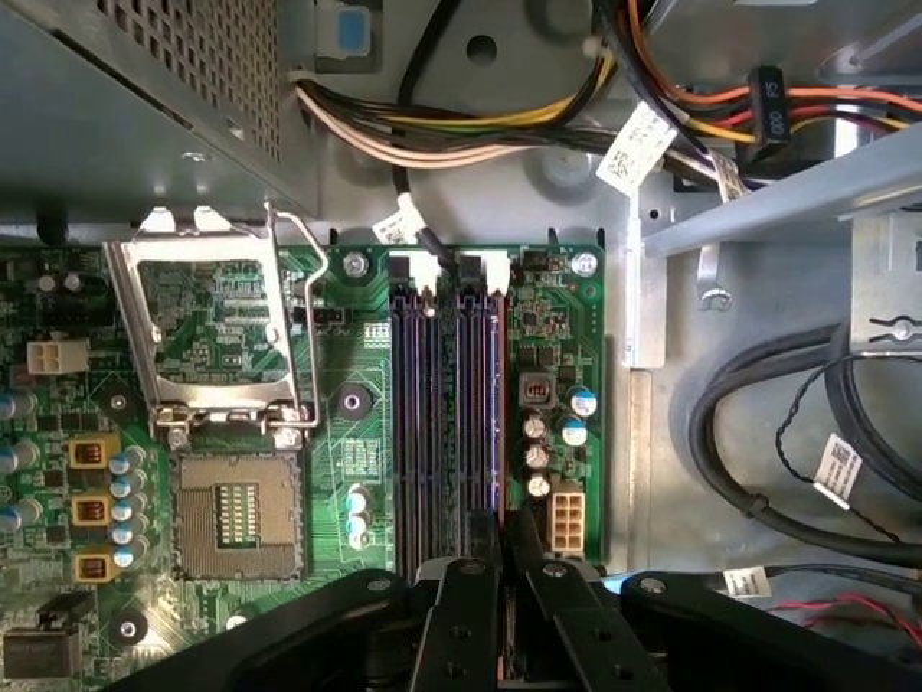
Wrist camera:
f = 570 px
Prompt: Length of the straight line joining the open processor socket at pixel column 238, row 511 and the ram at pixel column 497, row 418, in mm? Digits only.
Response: 90

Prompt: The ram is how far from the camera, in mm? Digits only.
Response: 167

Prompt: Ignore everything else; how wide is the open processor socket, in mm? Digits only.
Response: 40

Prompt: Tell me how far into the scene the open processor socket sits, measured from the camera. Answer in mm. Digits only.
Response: 183

